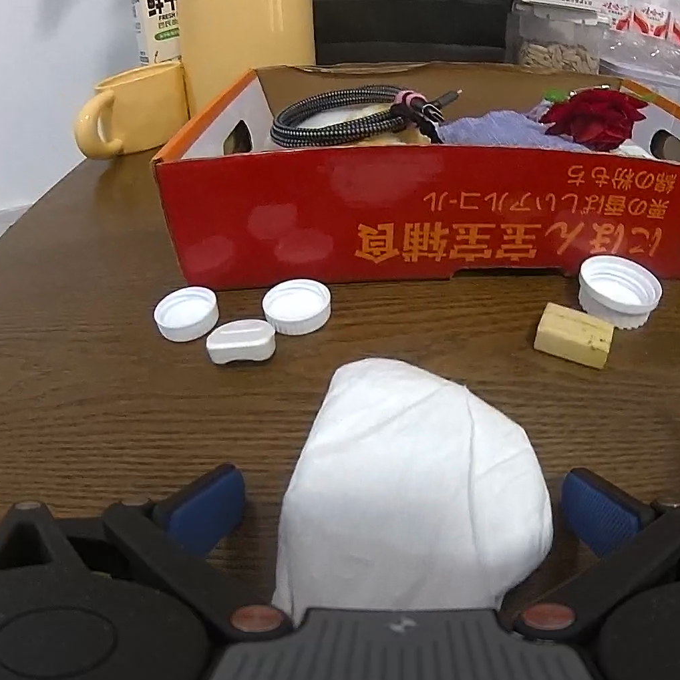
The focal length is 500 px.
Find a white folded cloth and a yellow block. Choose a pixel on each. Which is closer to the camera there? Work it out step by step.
White folded cloth: pixel (414, 472), depth ≈ 13.5 cm
Yellow block: pixel (575, 334), depth ≈ 19.2 cm
Depths: 13.5 < 19.2
Answer: white folded cloth
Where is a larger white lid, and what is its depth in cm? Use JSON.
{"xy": [620, 291], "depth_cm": 20.9}
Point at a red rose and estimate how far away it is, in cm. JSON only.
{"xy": [597, 114], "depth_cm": 24.0}
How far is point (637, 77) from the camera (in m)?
0.505
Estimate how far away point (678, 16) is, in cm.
50.7
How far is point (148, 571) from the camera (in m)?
0.070
